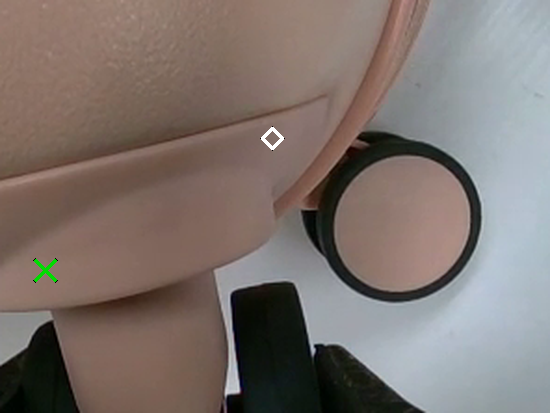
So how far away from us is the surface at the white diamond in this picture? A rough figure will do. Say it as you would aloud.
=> ten centimetres
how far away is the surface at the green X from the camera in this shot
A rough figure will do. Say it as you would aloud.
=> ten centimetres
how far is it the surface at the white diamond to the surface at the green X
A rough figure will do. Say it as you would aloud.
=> four centimetres
